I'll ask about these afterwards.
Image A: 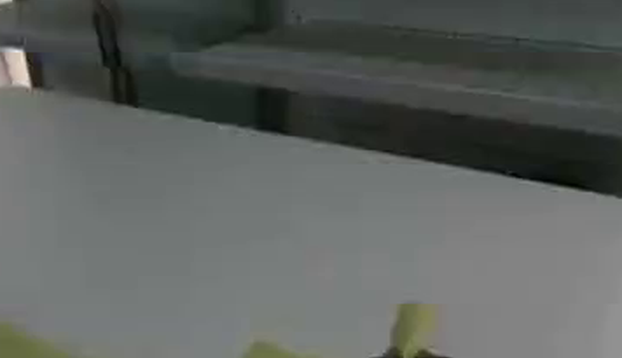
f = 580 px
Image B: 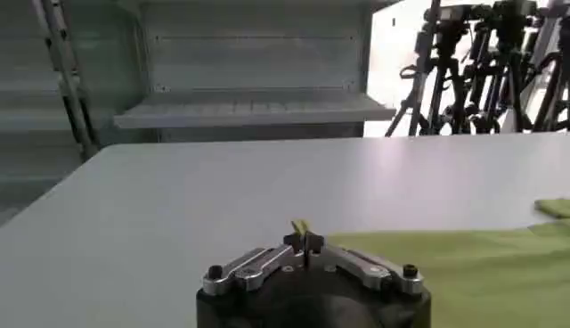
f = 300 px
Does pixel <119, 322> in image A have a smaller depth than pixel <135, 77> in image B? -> yes
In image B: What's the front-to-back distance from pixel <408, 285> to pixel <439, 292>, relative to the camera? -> 3.7 in
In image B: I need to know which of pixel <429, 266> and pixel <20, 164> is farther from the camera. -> pixel <20, 164>
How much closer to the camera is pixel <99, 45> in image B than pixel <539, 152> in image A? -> 11.4 in
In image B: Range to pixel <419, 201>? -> 13.4 in
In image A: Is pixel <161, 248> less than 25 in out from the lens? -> yes
